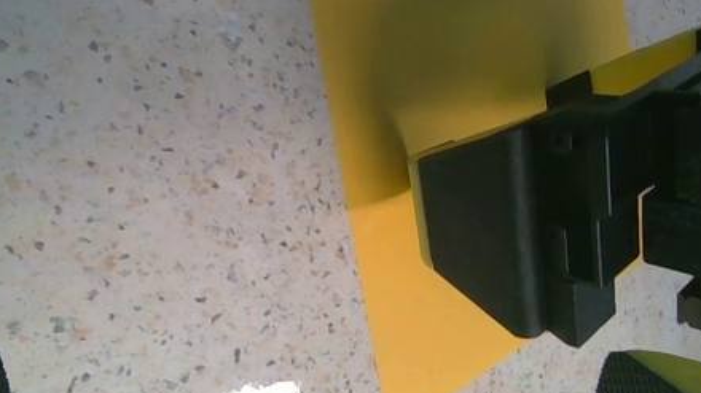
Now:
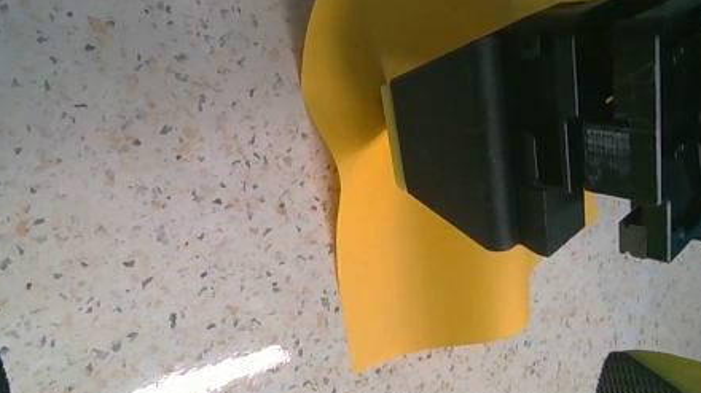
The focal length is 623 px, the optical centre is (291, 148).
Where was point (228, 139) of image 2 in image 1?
[296, 185]
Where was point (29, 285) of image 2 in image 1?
[112, 316]
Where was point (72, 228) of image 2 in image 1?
[153, 264]
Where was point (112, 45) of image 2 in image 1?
[198, 94]
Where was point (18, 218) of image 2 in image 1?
[107, 253]
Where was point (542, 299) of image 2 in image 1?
[579, 352]
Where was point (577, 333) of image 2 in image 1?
hidden
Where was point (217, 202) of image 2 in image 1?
[283, 245]
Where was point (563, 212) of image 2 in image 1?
moved
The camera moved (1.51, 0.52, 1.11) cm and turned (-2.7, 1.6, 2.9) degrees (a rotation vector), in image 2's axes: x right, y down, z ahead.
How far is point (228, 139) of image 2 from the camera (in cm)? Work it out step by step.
Match in image 1: (296, 185)
Lens distortion: small
Corrected for the turn = (296, 185) rotated by (2.7, -1.6, -2.9) degrees = (280, 156)
Shift in x = 280 − 228 = 52 px
Pixels from centre = 280 − 291 = -11 px
Depth = (focal length × move right − pixels from centre × move ahead) / shift = (623 × 1.51 − (-11) × 1.11) / 52 = (940.73 − (-12.21)) / 52 = 952.94 / 52 = 18.3 cm
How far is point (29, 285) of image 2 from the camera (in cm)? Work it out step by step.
Match in image 1: (112, 316)
Lens distortion: small
Corrected for the turn = (112, 316) rotated by (2.7, -1.6, -2.9) degrees = (103, 295)
Shift in x = 103 − 29 = 74 px
Pixels from centre = 103 − 291 = -188 px
Depth = (focal length × move right − pixels from centre × move ahead) / shift = (623 × 1.51 − (-188) × 1.11) / 74 = (940.73 − (-208.68)) / 74 = 1149.41 / 74 = 15.5 cm
